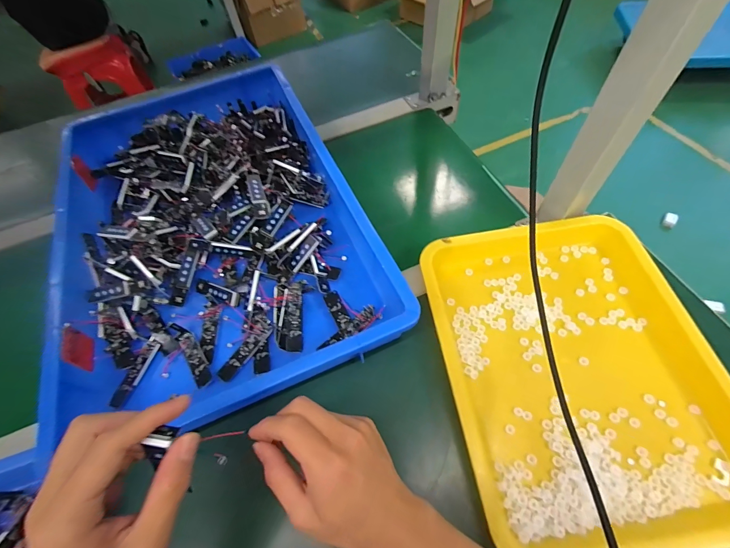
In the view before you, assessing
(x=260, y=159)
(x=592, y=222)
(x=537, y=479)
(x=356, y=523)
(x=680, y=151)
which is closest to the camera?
(x=356, y=523)

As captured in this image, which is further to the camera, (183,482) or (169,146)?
(169,146)

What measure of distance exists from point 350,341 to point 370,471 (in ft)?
0.40

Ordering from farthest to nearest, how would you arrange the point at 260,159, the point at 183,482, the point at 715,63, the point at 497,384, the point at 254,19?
the point at 254,19 → the point at 715,63 → the point at 260,159 → the point at 497,384 → the point at 183,482

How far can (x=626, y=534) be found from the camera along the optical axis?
0.29 meters

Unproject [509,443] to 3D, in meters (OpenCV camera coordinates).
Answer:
(0.142, 0.167, 0.342)

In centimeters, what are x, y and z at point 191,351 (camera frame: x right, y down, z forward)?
(-20.2, 9.0, 40.6)

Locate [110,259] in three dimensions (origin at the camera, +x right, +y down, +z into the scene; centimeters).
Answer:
(-31.6, -1.8, 43.3)

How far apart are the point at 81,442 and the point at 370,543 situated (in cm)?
18.9

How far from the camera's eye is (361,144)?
64.3cm

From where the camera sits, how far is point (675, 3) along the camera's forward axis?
25.5cm

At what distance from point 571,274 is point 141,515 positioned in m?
0.47

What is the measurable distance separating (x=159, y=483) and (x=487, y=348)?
12.68 inches

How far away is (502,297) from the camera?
16.56 inches

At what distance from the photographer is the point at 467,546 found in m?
0.26

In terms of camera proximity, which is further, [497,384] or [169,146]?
[169,146]

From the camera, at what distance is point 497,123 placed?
2.46m

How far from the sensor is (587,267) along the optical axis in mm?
434

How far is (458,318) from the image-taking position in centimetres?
41.1

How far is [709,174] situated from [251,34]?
2.65 metres

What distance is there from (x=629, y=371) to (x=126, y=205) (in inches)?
27.99

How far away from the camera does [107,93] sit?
1753 mm

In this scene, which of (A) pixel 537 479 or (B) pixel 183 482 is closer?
(B) pixel 183 482
